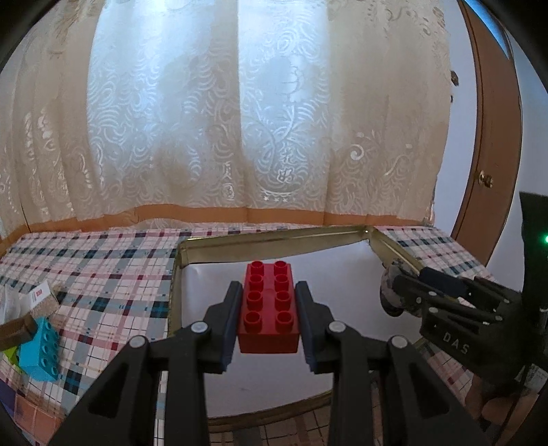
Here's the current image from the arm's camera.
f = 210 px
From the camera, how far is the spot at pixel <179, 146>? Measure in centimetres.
Approximately 29.8 centimetres
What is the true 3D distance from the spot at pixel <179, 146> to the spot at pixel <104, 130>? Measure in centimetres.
Approximately 14.4 centimetres
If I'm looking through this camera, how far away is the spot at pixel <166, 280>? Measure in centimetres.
Approximately 24.2 centimetres
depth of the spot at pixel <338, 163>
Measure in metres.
Approximately 0.352 metres
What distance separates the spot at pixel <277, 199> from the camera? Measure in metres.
Approximately 0.370 metres
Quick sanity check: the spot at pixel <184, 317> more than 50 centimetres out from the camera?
No
